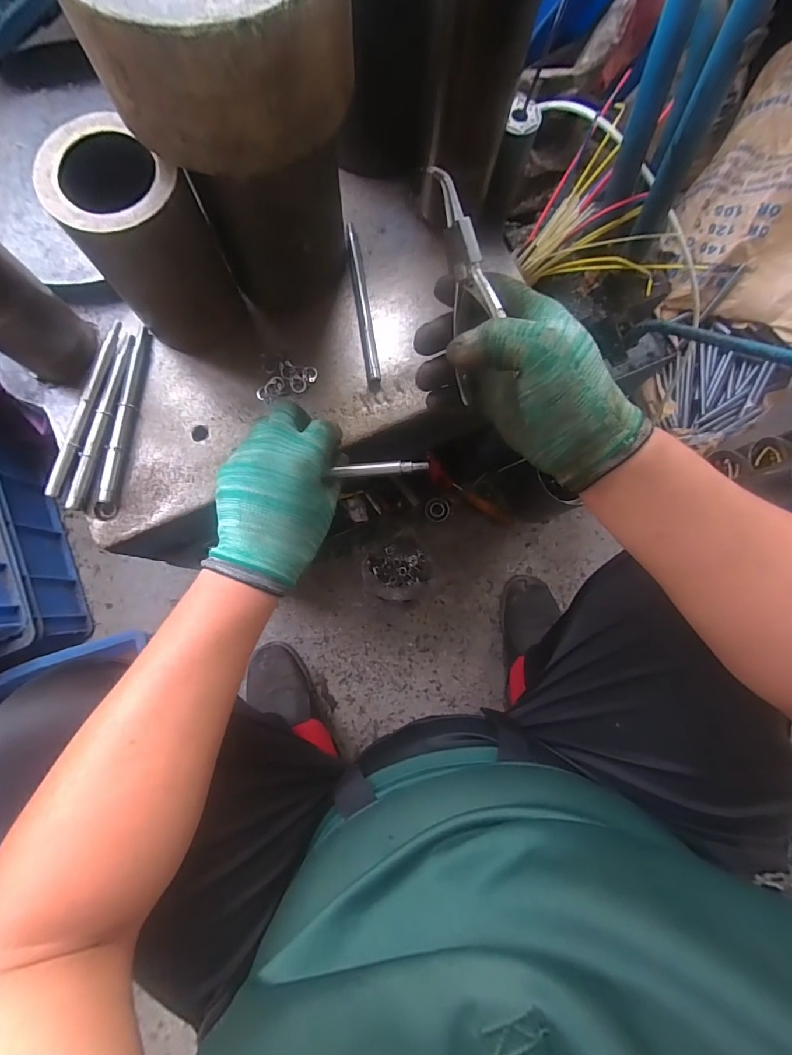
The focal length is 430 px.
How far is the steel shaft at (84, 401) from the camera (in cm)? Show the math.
Endpoints: (120, 322), (51, 497)
Real span ≈ 16.2 cm
Span in the image = √((120 − 51)² + (497 − 322)²) = 188 px
Depth = focal length × real span ÷ span in the image = 430 × 16.2 ÷ 188 = 37.1 cm
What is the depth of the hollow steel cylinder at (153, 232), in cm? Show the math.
Endpoints: (58, 127), (236, 335)
Real span ≈ 21.3 cm
Span in the image = √((236 − 58)² + (335 − 127)²) = 274 px
Depth = focal length × real span ÷ span in the image = 430 × 21.3 ÷ 274 = 33.4 cm
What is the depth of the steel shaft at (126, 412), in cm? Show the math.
Endpoints: (145, 327), (103, 520)
Real span ≈ 17.1 cm
Span in the image = √((145 − 103)² + (520 − 327)²) = 198 px
Depth = focal length × real span ÷ span in the image = 430 × 17.1 ÷ 198 = 37.1 cm
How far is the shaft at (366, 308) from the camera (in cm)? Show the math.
Endpoints: (348, 223), (376, 392)
Real span ≈ 16.1 cm
Span in the image = √((376 − 348)² + (392 − 223)²) = 171 px
Depth = focal length × real span ÷ span in the image = 430 × 16.1 ÷ 171 = 40.5 cm
